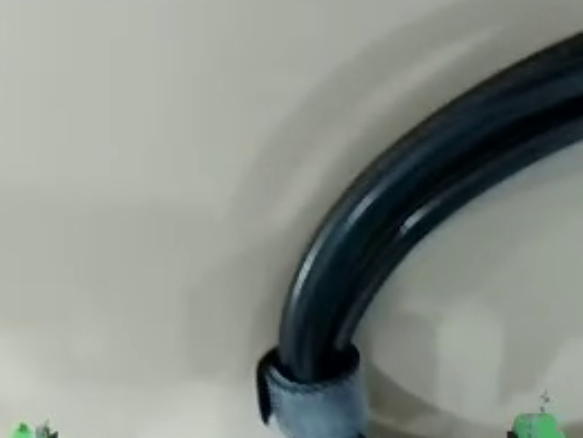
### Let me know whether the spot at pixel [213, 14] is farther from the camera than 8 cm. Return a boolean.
true

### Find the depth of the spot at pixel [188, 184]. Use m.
0.152 m.

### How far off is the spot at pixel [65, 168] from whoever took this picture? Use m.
0.151 m or so.

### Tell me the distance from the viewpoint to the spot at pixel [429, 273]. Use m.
The depth is 0.157 m.

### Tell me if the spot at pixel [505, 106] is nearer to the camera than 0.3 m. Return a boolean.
true

